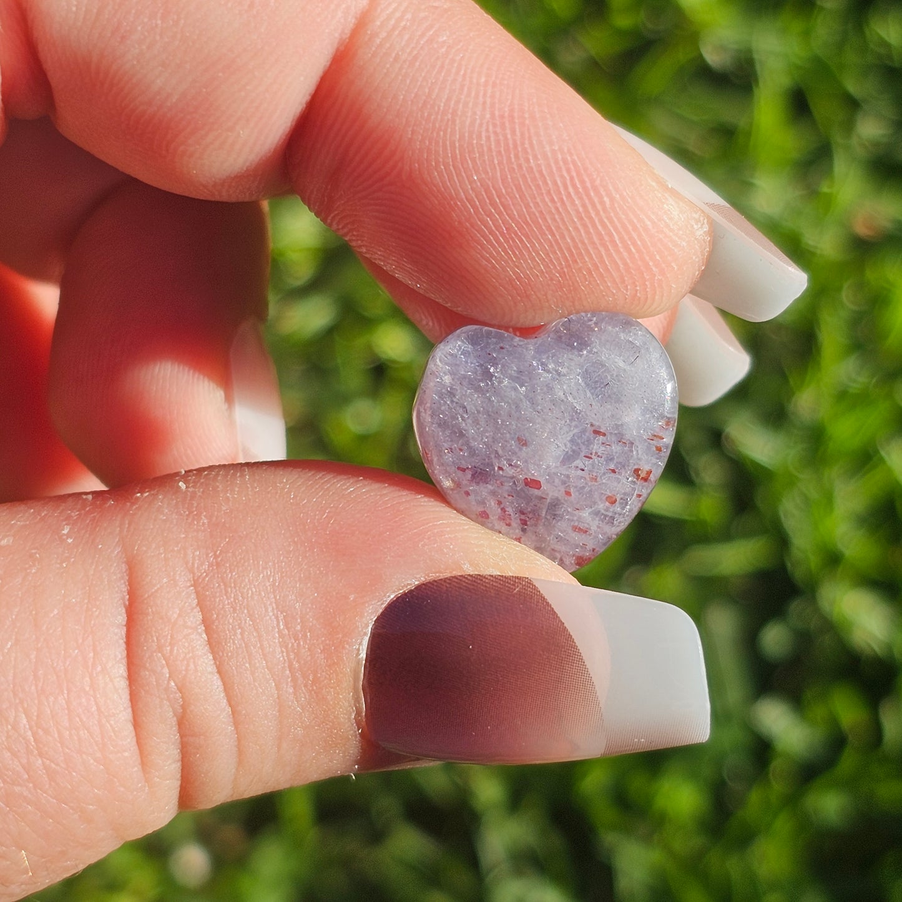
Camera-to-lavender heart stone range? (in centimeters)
The distance from the camera to the lavender heart stone is 10.7 cm.
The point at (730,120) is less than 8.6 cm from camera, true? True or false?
false
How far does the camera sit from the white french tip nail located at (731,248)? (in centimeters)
Measured from the camera, the white french tip nail located at (731,248) is 11.1 cm away.
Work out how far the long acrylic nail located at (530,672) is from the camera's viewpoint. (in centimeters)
The camera is separated from the long acrylic nail located at (530,672) by 9.8 cm.
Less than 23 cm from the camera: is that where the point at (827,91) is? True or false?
true
